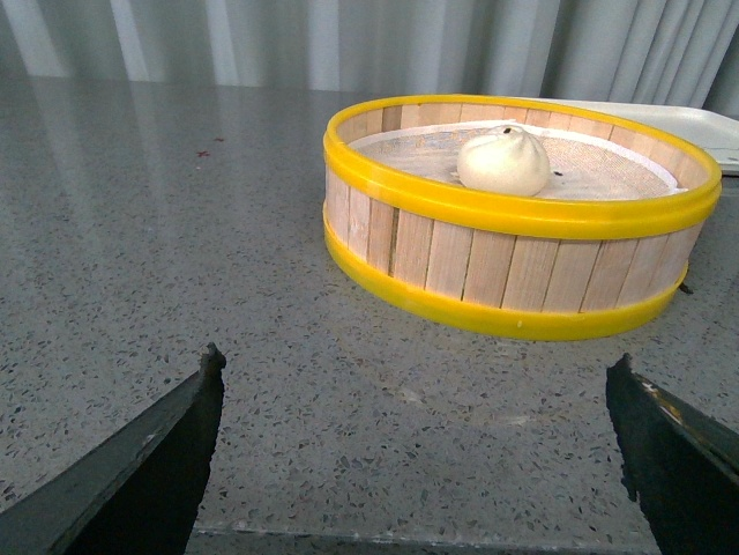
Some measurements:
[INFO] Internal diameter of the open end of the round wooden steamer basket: 21 cm
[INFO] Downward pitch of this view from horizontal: 32°
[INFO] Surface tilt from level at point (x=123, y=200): 0°
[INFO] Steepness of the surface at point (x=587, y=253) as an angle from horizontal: 89°
